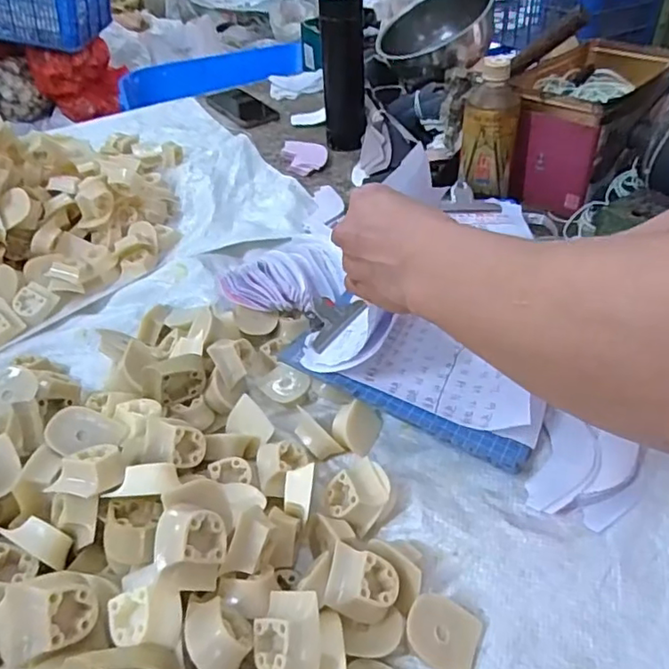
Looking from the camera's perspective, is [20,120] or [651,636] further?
[20,120]

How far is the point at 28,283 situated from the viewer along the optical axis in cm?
66.0

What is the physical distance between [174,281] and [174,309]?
3.5 centimetres

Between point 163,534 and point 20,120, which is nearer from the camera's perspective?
point 163,534

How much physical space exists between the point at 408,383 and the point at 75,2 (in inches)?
82.22

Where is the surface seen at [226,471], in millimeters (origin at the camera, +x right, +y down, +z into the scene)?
(-83, 106, 451)

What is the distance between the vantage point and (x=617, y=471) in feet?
1.493

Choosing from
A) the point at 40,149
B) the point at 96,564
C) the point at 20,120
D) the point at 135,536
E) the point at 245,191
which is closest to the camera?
the point at 135,536

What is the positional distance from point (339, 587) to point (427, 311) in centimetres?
18.7

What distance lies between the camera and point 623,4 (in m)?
2.139

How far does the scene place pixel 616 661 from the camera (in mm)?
363

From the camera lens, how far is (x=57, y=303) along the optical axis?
0.656m

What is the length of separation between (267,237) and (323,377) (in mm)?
292

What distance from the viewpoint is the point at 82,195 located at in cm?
70.2

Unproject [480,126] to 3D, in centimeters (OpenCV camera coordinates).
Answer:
(17.5, -24.8, 70.1)

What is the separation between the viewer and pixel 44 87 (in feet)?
7.056

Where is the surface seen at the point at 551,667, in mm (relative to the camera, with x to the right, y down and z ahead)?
(135, 207, 365)

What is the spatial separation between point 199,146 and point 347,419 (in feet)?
2.189

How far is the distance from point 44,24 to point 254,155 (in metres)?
1.568

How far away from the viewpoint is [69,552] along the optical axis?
387mm

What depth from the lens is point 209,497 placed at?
0.377 metres

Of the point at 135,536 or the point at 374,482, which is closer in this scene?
the point at 135,536

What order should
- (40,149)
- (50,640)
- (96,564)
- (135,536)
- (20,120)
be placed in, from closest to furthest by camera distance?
(50,640)
(135,536)
(96,564)
(40,149)
(20,120)
